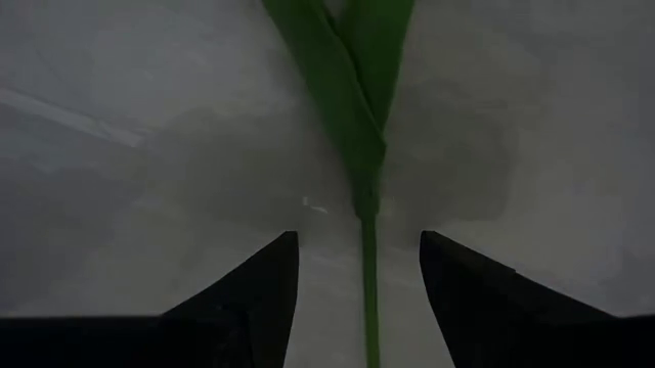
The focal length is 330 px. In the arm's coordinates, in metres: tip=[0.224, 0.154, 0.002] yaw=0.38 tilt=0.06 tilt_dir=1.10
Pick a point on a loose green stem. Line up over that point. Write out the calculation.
Loose green stem: at (368, 296)
Where the gripper would land: (357, 233)
Error right in the image ≈ 0.005 m
Error up in the image ≈ -0.027 m
Image right, in the arm's axes = (cos(yaw), sin(yaw)) = (cos(0.38), sin(0.38)) = (0.929, 0.371)
Image up, in the arm's axes = (-sin(yaw), cos(yaw)) = (-0.371, 0.929)
Move = error right × image right + error up × image up = 0.005 × (0.929, 0.371) + (-0.027) × (-0.371, 0.929) = (0.015, -0.023) m
New position = tip + move = (0.224, 0.154) + (0.015, -0.023) = (0.239, 0.131) m
Length of the move = √(0.015² + (-0.023)²) = 0.027 m
Lined up already (within 0.02 m)? 0.027 ≥ 0.02, so no
